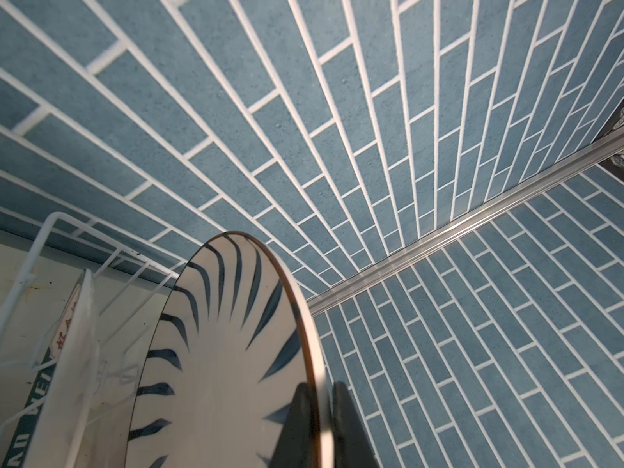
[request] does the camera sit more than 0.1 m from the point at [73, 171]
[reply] yes
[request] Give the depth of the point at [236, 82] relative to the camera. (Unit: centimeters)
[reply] about 25.3 cm
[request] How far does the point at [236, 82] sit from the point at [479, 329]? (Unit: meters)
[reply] about 0.604 m
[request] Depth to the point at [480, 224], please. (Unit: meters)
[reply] about 0.628 m
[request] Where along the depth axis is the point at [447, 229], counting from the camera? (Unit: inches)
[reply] about 24.8 in
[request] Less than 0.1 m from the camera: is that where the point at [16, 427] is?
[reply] no
